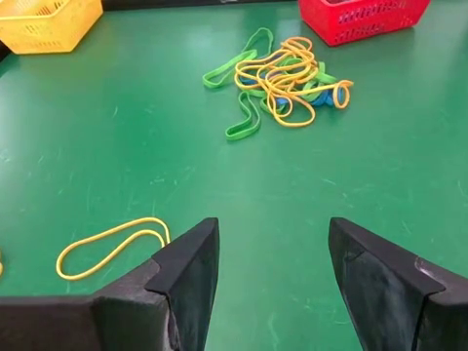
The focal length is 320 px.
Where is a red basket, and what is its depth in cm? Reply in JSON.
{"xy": [346, 20], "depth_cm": 36.6}
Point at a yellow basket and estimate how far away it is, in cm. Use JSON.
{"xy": [39, 25], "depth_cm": 40.5}
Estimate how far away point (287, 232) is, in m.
0.236
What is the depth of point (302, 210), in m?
0.247
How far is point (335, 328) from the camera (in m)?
0.192
